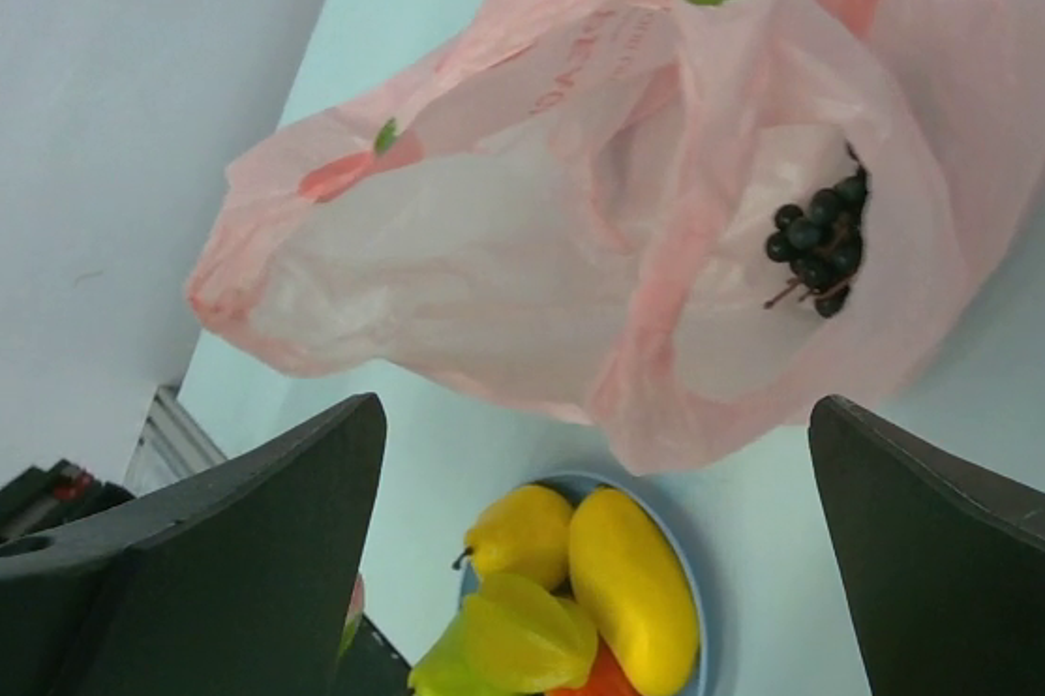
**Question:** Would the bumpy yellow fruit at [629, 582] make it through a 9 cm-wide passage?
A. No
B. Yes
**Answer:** B

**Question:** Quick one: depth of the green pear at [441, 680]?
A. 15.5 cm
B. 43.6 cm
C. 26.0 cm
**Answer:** B

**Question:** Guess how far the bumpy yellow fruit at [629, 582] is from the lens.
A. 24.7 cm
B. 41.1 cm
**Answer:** B

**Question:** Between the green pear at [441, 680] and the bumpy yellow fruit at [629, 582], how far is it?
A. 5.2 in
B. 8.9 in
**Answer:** A

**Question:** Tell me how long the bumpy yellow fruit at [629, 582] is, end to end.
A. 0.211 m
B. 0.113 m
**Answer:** B

